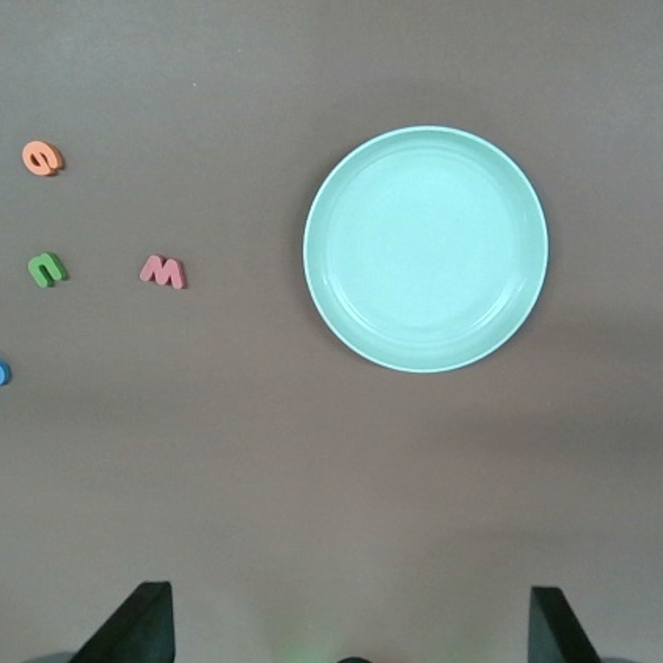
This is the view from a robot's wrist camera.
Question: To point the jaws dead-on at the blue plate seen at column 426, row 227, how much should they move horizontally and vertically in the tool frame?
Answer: right: 3.9 cm and up: 14.5 cm

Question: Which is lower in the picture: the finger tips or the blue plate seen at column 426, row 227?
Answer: the finger tips

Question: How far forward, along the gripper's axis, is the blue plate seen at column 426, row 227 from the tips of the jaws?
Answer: 35.8 cm

